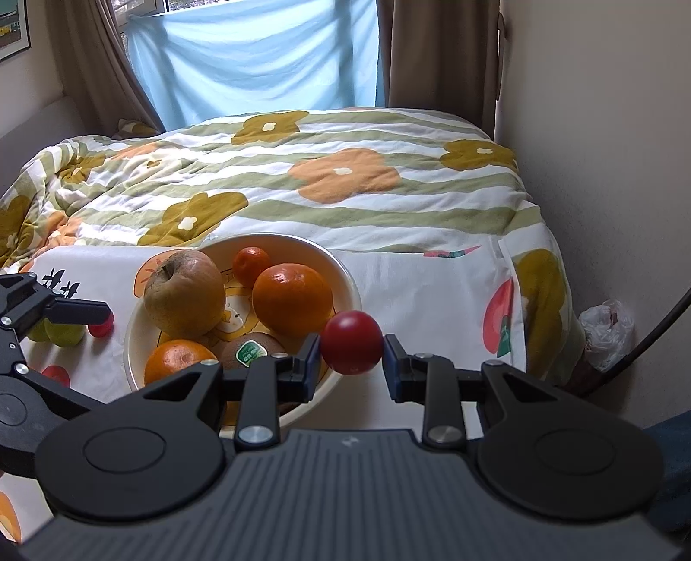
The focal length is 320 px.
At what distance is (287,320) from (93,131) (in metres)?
1.970

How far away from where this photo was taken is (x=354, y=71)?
1.340 meters

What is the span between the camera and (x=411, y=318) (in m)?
0.272

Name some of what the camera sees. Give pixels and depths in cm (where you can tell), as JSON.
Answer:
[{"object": "small red fruit", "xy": [102, 330]}, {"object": "apple", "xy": [185, 293], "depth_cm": 21.9}, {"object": "flowered quilt", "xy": [324, 181], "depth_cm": 79.2}, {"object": "cream bowl", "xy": [345, 275], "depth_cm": 26.2}, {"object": "plastic bag", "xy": [606, 328], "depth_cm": 51.8}, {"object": "red cherry tomato", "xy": [352, 343], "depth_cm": 13.1}]

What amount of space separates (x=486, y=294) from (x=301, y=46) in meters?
1.480

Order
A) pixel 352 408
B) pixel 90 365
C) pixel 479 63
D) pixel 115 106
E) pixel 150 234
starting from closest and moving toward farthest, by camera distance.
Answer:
pixel 352 408 → pixel 90 365 → pixel 150 234 → pixel 479 63 → pixel 115 106

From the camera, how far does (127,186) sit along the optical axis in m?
0.915

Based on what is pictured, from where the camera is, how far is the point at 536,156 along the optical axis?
916 millimetres

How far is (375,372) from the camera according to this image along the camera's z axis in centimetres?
23.5

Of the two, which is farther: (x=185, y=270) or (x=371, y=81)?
(x=371, y=81)

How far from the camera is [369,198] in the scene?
2.424ft

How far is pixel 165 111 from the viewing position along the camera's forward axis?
143.7 centimetres

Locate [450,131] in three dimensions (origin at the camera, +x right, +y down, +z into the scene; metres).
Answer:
(0.354, -0.466, 1.020)

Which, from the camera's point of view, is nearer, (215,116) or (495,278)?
(495,278)

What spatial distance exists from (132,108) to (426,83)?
155.5 cm

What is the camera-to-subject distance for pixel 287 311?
0.229 m

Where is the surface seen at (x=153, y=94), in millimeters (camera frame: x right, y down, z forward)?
(-1085, -946, 1358)

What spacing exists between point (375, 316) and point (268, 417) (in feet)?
0.708
